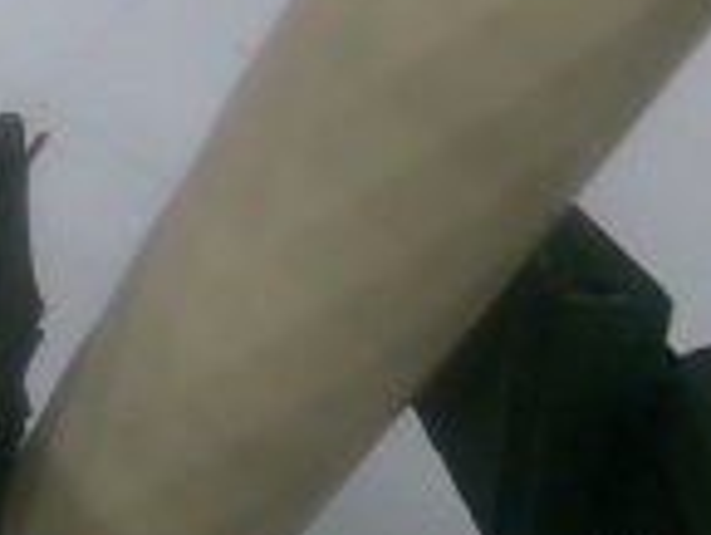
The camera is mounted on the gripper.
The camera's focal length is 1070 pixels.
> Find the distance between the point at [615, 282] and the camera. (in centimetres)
About 8 centimetres
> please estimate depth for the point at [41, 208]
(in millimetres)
About 194 millimetres
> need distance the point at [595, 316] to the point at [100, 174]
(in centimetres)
About 14 centimetres
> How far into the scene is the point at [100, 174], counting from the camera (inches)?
About 8 inches
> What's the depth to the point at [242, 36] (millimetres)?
About 223 millimetres
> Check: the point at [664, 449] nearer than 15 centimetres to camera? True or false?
True
